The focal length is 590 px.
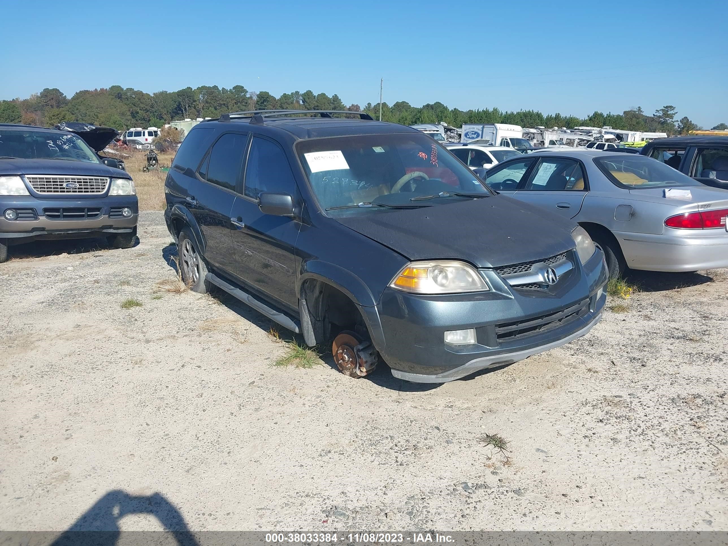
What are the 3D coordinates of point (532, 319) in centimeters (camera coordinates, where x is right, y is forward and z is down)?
(103, 363, 28)

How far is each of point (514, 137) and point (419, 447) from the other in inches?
1239

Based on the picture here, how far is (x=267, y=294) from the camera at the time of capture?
16.0 feet

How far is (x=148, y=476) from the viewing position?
318 centimetres

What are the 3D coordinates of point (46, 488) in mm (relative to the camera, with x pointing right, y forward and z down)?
(-1665, 3104, 1130)

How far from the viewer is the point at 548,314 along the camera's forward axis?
366 cm

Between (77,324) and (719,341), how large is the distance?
5.66m

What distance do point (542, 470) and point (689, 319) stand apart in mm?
3116

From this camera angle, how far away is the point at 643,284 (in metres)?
6.55

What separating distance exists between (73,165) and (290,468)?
22.0 ft

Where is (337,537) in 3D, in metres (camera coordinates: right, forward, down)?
(-0.12, 2.70, 1.21)

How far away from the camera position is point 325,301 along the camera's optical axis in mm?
4289

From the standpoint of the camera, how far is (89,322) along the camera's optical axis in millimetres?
5621

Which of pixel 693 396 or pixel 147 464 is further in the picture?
pixel 693 396

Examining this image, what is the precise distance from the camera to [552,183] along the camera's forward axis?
269 inches

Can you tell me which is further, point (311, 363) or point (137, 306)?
point (137, 306)

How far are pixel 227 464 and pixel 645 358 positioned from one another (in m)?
3.19

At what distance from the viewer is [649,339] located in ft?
16.2

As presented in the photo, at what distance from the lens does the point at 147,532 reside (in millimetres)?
2768

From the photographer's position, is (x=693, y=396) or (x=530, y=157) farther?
(x=530, y=157)

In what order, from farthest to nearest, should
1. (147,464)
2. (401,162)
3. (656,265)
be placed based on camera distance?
(656,265)
(401,162)
(147,464)

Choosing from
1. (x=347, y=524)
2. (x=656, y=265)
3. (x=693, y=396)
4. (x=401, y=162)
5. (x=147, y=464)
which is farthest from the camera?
(x=656, y=265)

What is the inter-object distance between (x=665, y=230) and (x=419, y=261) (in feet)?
11.0
